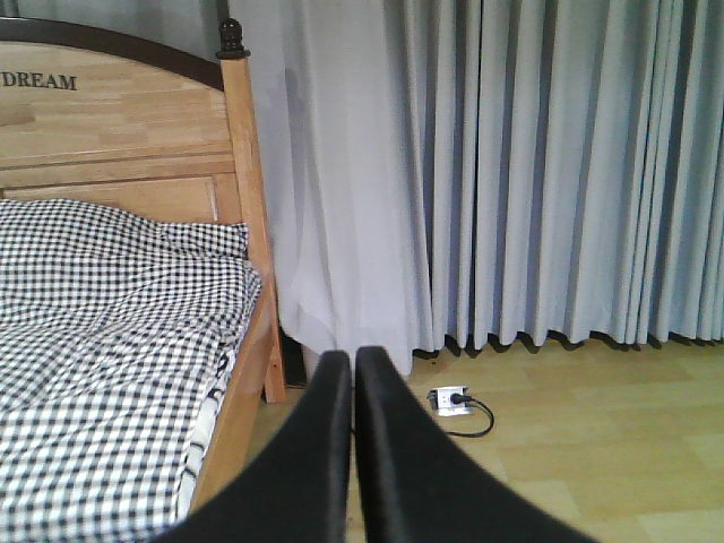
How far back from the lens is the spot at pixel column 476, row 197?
The camera is 1.75 meters from the spot at pixel column 476, row 197.
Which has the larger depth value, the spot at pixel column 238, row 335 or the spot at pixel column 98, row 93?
I'd go with the spot at pixel column 98, row 93.
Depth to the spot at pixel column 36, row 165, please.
About 1.50 meters from the camera.
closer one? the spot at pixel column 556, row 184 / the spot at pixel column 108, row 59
The spot at pixel column 108, row 59.
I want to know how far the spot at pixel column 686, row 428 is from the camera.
Its depth is about 1.54 meters.
